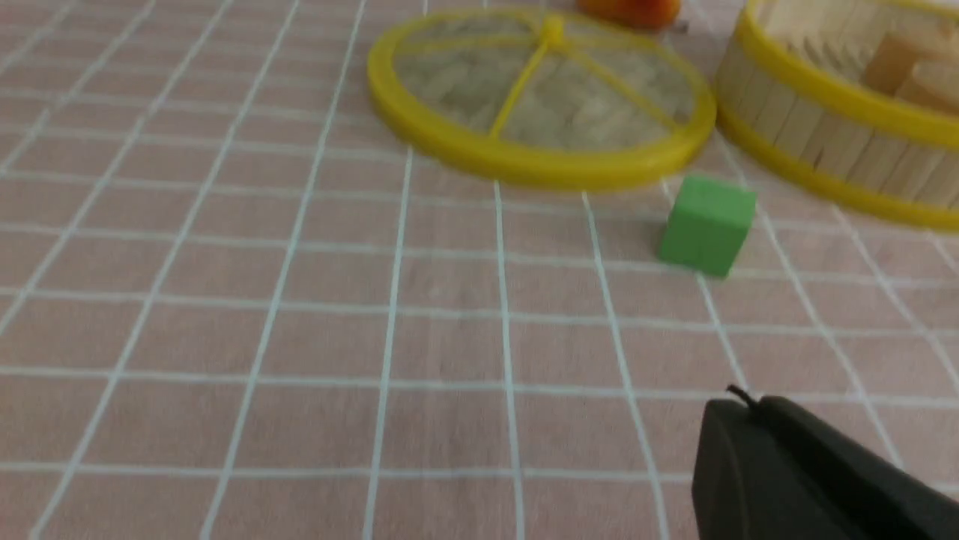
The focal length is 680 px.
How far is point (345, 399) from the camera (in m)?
0.247
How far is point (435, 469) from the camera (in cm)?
23.0
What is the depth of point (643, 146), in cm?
37.4
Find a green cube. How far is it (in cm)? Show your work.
Location: (714, 208)
Endpoints: (695, 269), (722, 182)
Size in pixels = sqrt((722 - 695)**2 + (269 - 182)**2) = 91 px
Actual size ~ 4.3 cm
Distance from the camera = focal length * actual size / size in pixels = 680 * 4.3 / 91 = 32.1 cm
